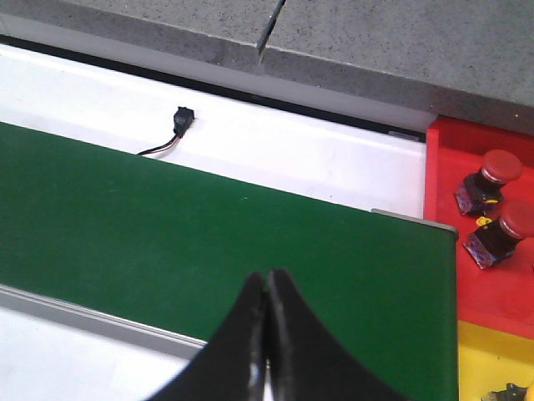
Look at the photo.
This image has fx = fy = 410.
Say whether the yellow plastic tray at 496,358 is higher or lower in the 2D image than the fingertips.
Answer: Lower.
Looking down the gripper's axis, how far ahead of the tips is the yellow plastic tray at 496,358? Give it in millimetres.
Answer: 182 millimetres.
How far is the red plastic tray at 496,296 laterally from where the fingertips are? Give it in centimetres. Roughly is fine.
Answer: Right: 22 centimetres.
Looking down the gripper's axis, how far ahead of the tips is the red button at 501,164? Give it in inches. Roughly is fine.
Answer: 11 inches.
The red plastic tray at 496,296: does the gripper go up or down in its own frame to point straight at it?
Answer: Down.
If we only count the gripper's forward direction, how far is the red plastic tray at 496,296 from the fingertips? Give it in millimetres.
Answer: 231 millimetres.
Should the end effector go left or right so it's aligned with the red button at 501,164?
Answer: Right.
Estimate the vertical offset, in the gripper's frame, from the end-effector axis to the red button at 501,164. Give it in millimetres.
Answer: Down: 44 millimetres.
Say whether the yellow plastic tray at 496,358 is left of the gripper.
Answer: Nope.
